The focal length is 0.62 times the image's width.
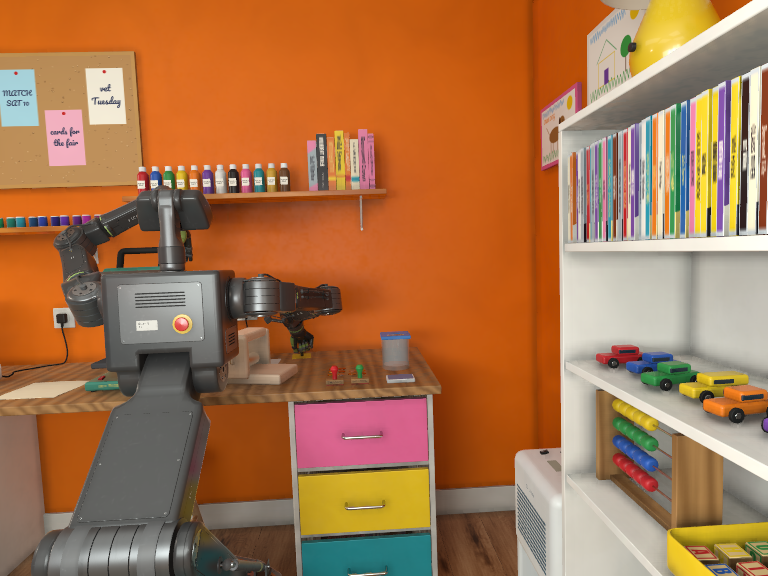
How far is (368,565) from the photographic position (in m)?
1.57

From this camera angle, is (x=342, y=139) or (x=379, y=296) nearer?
(x=342, y=139)

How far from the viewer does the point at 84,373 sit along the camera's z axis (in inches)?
72.23

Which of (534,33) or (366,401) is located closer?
(366,401)

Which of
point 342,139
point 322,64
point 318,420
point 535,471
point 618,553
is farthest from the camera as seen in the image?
point 322,64

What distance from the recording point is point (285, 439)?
83.36 inches

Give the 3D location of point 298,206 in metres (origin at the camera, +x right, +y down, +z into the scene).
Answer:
(-0.360, -0.343, 2.048)

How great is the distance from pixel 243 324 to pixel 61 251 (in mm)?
784

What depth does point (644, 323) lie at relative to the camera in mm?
1087

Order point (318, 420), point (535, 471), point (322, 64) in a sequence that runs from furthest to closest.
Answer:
point (322, 64) > point (318, 420) > point (535, 471)

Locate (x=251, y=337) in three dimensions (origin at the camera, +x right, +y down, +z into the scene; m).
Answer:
(-0.438, 0.164, 1.611)

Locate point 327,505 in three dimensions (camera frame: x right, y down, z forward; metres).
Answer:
(-0.180, 0.692, 1.550)

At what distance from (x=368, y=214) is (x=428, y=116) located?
482mm

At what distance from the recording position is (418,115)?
204.7 centimetres

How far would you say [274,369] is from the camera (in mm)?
1638

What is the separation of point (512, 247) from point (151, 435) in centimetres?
157.0

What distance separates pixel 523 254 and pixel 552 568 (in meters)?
1.25

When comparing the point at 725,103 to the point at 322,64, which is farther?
the point at 322,64

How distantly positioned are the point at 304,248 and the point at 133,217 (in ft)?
2.32

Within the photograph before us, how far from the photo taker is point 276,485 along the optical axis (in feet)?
6.99

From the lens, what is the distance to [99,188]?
2.00 meters

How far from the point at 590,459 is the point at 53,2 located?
249.2 centimetres

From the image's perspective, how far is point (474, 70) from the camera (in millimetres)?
2046
